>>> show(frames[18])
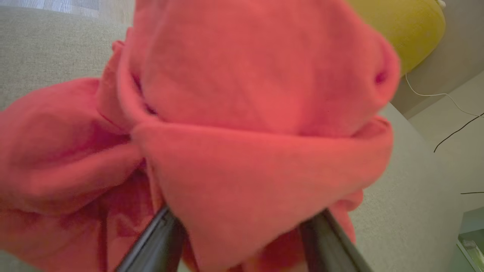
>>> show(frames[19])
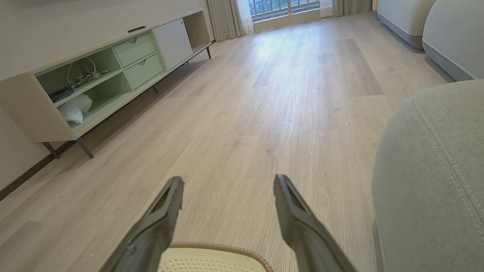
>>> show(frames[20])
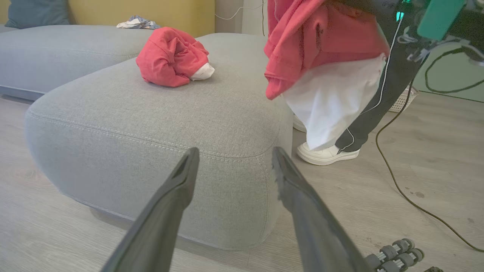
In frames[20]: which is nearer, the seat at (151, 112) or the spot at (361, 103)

the spot at (361, 103)

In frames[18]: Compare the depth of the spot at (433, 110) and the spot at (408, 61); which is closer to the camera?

the spot at (408, 61)

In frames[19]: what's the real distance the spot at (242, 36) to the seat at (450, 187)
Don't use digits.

one hundred forty-one inches

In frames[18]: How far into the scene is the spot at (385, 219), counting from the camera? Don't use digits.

ten inches

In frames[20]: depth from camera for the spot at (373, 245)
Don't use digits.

twenty inches

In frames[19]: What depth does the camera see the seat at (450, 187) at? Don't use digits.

ten inches

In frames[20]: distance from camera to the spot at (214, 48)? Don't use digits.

twenty-seven inches

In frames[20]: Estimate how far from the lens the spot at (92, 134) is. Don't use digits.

twelve inches

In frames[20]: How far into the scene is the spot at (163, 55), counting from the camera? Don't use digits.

thirteen inches

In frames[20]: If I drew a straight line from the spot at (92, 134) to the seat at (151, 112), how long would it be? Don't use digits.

four inches

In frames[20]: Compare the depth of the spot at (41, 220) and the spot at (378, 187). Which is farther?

the spot at (378, 187)

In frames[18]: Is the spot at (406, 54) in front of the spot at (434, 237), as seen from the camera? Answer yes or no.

no

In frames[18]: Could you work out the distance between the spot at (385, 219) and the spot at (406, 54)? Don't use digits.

thirty inches

